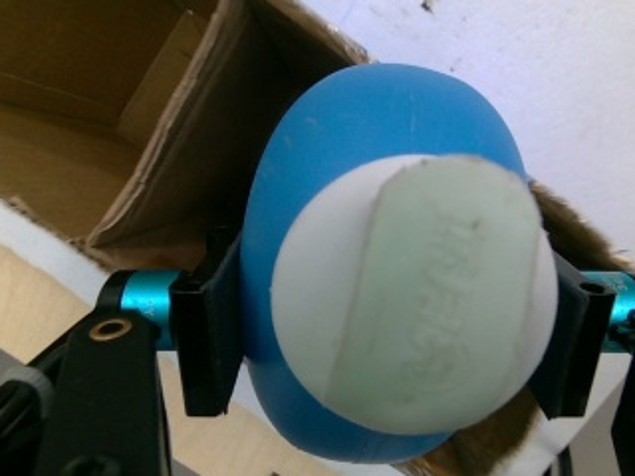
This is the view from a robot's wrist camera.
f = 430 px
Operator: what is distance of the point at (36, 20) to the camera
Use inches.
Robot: It's about 7.6 inches away.
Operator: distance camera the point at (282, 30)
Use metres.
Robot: About 0.141 metres from the camera.
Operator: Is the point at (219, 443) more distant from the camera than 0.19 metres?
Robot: yes
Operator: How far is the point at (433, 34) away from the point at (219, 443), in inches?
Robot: They're about 13.5 inches apart.
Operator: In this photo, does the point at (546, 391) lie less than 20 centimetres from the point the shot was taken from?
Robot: yes
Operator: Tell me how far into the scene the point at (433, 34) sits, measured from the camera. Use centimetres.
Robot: Close to 27.2 centimetres.
